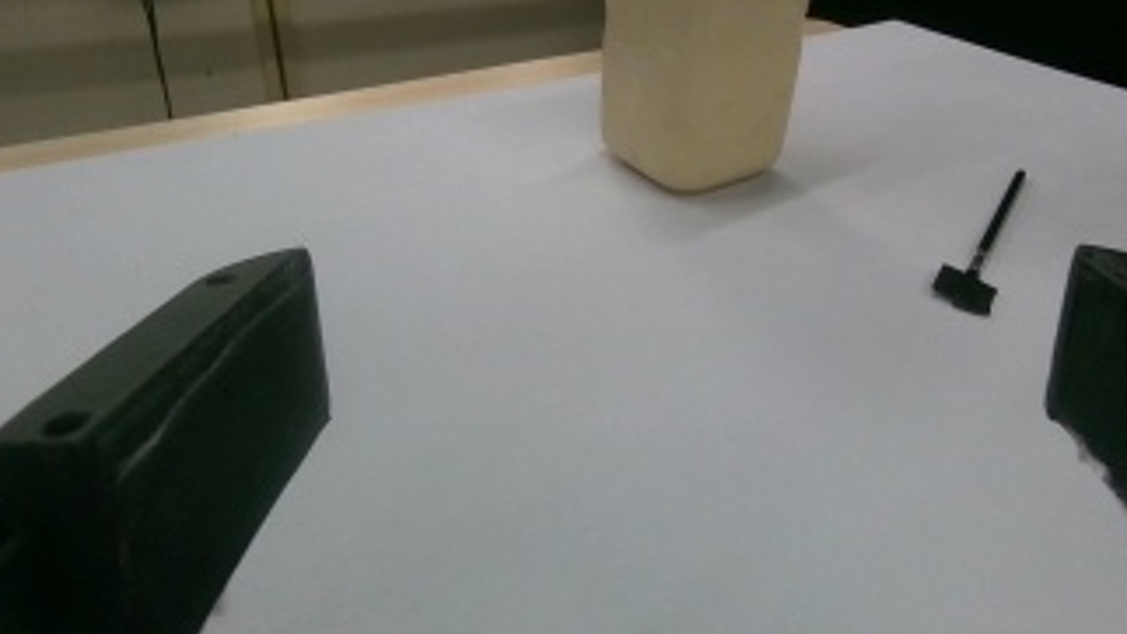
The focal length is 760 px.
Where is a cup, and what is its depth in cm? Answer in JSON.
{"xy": [705, 1], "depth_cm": 34.0}
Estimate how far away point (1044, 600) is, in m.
0.20
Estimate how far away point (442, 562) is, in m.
0.20
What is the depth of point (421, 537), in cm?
20.9
